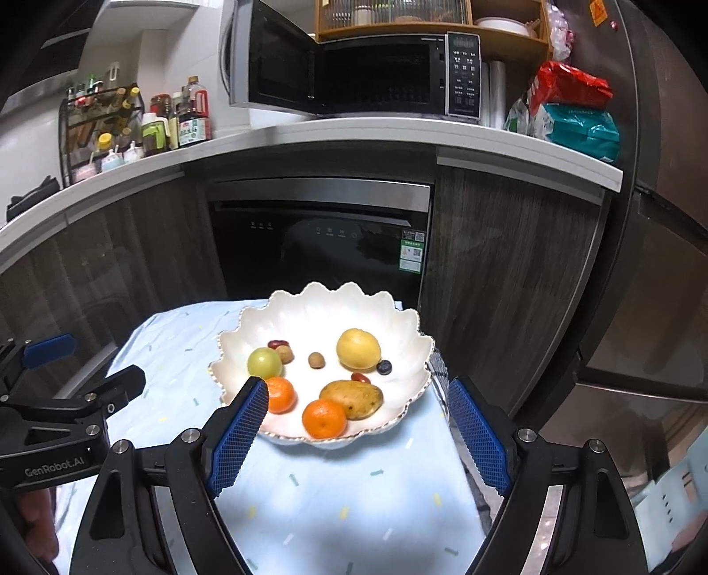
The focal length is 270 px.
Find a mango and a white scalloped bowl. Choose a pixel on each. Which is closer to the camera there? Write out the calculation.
Mango: pixel (353, 399), depth ≈ 29.8 cm
White scalloped bowl: pixel (401, 341), depth ≈ 38.7 cm
Comparison: 29.8 < 38.7
Closer: mango
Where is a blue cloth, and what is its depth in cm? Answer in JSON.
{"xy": [310, 496], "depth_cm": 23.3}
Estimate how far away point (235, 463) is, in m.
0.075
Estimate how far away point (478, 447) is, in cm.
8.0
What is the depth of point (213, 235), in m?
0.705
